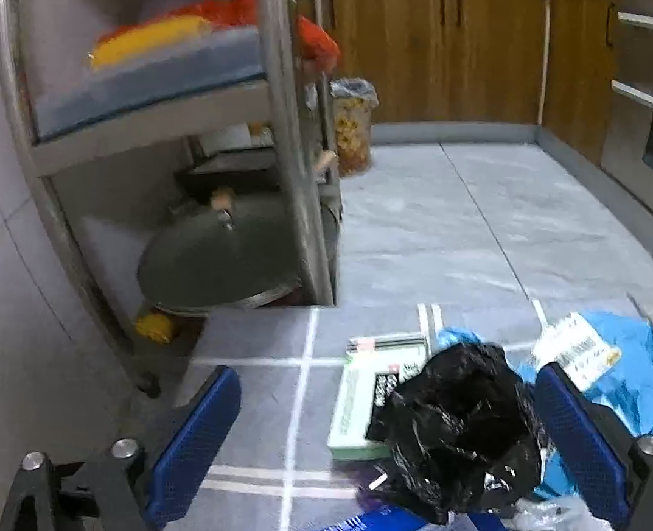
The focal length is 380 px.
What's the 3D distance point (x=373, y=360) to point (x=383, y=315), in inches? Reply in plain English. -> The direct distance between point (x=373, y=360) and point (x=383, y=315) works out to 3.6 in.
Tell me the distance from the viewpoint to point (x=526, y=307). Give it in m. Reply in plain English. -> The camera is separated from point (x=526, y=307) by 0.369 m.
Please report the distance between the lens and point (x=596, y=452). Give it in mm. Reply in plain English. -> Relative to the camera, point (x=596, y=452) sits at a depth of 61 mm.
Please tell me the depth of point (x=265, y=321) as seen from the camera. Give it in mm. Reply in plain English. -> Point (x=265, y=321) is at a depth of 410 mm.
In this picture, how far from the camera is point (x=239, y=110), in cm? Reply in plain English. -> The camera is separated from point (x=239, y=110) by 32.2 cm.
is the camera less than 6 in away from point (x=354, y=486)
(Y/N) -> N.
